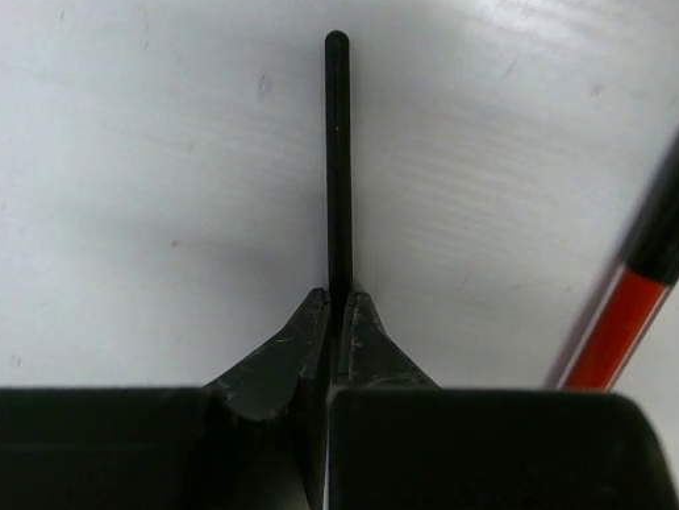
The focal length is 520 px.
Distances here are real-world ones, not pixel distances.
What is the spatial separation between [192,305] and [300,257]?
0.038 metres

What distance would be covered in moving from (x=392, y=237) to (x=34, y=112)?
0.100m

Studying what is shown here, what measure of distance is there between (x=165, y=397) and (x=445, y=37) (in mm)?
108

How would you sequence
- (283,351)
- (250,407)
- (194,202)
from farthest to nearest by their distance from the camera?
(194,202) → (283,351) → (250,407)

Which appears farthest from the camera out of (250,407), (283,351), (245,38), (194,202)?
(194,202)

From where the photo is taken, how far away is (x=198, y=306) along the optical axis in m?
0.158

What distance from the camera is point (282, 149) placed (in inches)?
5.26

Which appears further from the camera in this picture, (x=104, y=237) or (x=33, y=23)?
(x=104, y=237)

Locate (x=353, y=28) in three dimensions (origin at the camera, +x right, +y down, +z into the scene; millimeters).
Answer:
(3, -53, 119)

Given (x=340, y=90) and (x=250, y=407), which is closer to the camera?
(x=250, y=407)

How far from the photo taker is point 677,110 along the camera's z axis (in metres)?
0.119

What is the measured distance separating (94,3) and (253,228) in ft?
0.218

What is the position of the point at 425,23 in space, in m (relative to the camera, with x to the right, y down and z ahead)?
(0.020, -0.053, 0.117)

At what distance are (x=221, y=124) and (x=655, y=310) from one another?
0.405 feet

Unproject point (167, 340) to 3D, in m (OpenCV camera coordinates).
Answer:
(-0.054, 0.027, 0.165)

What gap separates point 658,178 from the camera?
127 mm

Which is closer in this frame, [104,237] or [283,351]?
[283,351]

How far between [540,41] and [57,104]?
121 millimetres

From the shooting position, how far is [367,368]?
88 mm

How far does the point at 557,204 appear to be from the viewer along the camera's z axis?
13.3 centimetres

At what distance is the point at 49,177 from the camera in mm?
144

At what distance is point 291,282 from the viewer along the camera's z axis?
5.94 inches

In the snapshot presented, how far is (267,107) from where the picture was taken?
129 millimetres
